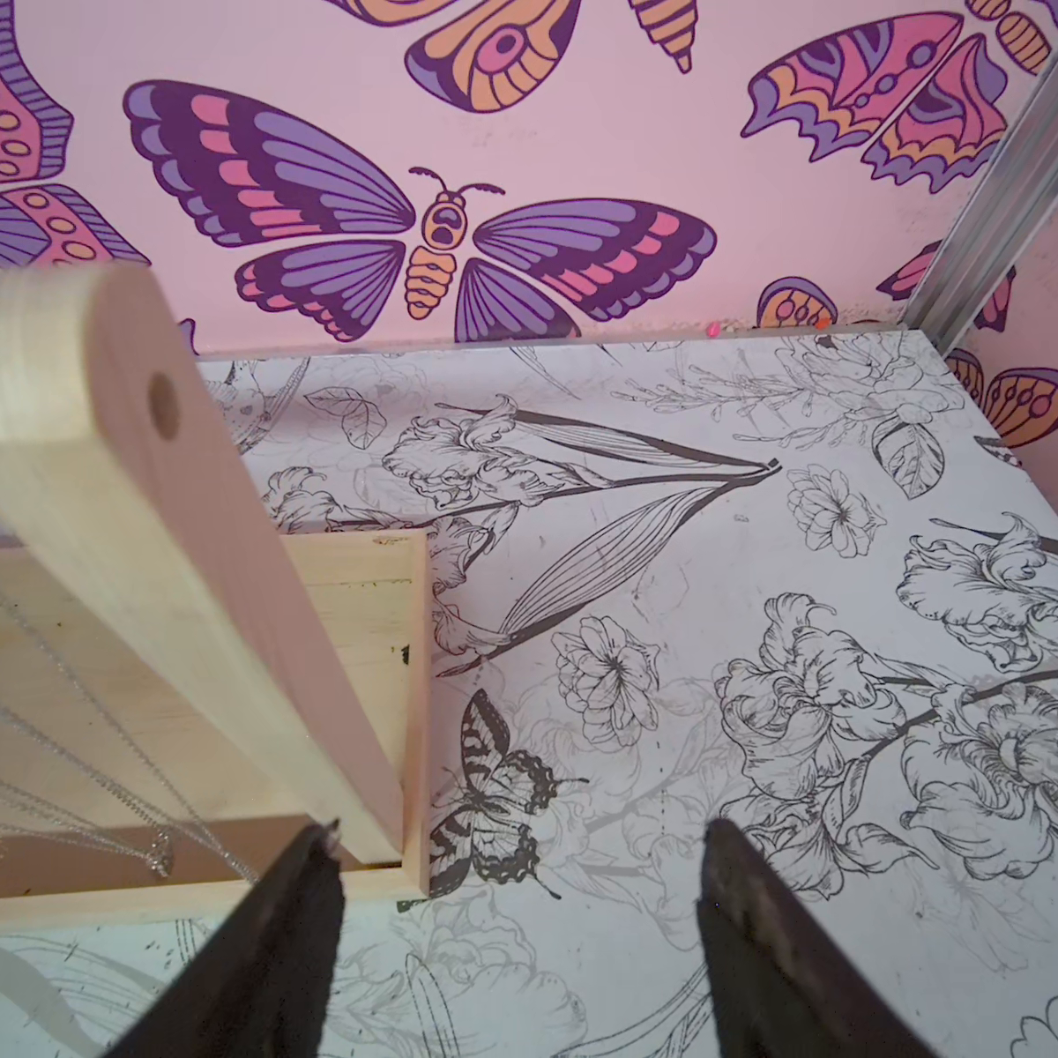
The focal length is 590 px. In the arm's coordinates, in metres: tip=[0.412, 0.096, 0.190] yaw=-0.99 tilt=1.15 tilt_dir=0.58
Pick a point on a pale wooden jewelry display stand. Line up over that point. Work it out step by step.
Pale wooden jewelry display stand: pixel (245, 641)
Spot straight below the gripper: (520, 965)
Gap right in the picture ≈ -0.040 m
Gap up in the picture ≈ 0.020 m
Picture right, in the arm's axes = (cos(yaw), sin(yaw)) = (cos(-0.99), sin(-0.99)) = (0.549, -0.836)
Picture up, in the arm's axes = (-sin(yaw), cos(yaw)) = (0.836, 0.549)
Move = gap right * picture right + gap up * picture up = -0.040 * (0.549, -0.836) + 0.020 * (0.836, 0.549) = (-0.005, 0.044) m
Goal = tip + move = (0.412, 0.096) + (-0.005, 0.044) = (0.407, 0.140) m
Length of the move = sqrt((-0.005)^2 + 0.044^2) = 0.044 m
Lined up before moving (within 0.02 m)? 0.044 >= 0.02, so no
